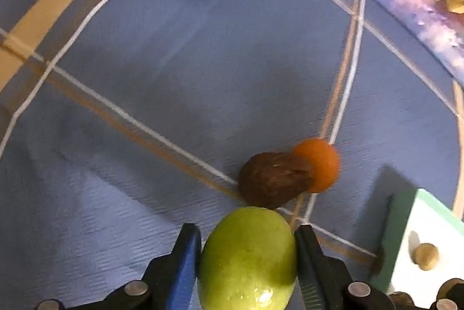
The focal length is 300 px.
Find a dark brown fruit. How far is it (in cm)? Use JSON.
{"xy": [272, 180], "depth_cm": 16.7}
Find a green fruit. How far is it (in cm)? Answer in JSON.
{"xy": [248, 259], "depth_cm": 10.1}
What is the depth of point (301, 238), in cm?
11.0
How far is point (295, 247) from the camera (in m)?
0.112
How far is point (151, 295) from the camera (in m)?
0.076
